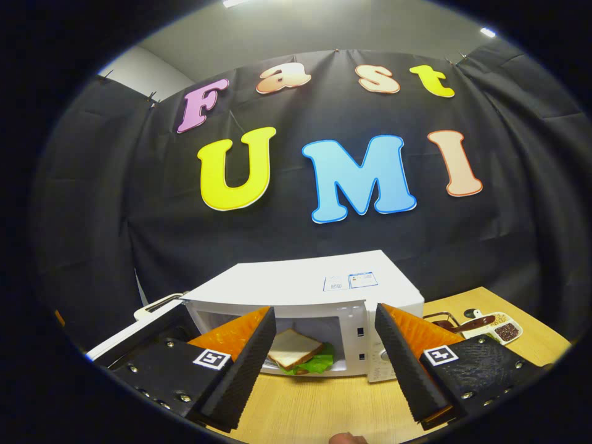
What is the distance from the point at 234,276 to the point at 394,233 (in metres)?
0.495

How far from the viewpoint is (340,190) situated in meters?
0.607

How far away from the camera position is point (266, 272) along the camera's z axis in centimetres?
47.1

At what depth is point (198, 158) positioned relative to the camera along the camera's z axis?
0.688m

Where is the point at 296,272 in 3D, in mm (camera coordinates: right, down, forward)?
(-1, 129, 435)

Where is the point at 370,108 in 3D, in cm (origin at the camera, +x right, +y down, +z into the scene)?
(25.9, -48.3, 58.3)

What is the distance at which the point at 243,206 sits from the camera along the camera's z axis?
0.641m

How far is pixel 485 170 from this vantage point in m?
0.474

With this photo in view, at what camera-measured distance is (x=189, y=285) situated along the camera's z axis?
0.699 meters

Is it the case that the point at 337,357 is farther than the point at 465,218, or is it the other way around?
the point at 465,218

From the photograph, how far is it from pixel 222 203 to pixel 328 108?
54.3 cm

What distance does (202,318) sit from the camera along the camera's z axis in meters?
0.312

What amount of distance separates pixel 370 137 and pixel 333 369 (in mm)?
747

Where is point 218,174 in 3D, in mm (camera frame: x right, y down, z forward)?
(-287, -196, 665)

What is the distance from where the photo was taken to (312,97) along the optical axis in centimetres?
61.9

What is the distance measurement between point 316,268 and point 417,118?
2.326 ft

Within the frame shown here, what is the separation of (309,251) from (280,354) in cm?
37.2

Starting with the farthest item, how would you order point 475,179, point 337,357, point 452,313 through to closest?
point 475,179, point 452,313, point 337,357

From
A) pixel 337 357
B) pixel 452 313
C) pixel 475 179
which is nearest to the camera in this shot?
pixel 337 357

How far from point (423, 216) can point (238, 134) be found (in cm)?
74.4

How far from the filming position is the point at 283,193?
0.633 meters

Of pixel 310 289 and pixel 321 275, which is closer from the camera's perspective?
pixel 310 289

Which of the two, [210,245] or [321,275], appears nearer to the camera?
[321,275]
